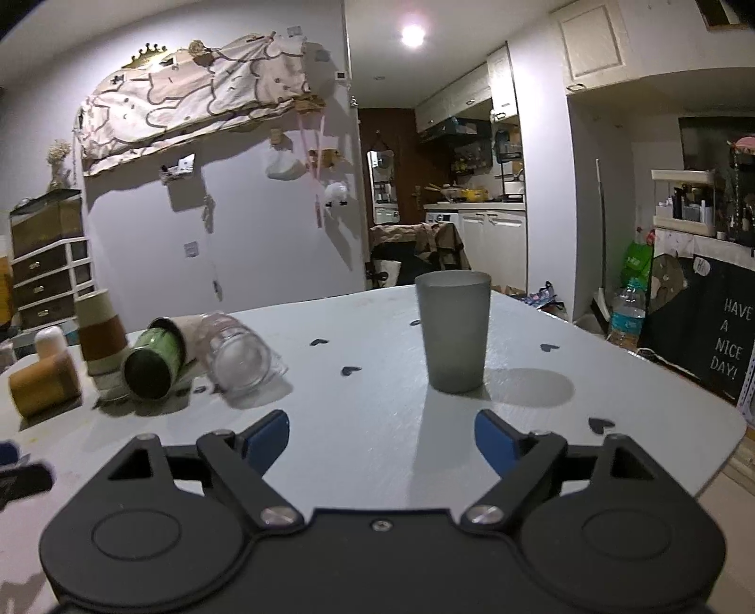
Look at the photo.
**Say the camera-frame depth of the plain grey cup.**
12.5 inches

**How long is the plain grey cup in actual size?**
5.0 inches

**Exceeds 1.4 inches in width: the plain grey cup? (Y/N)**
Y

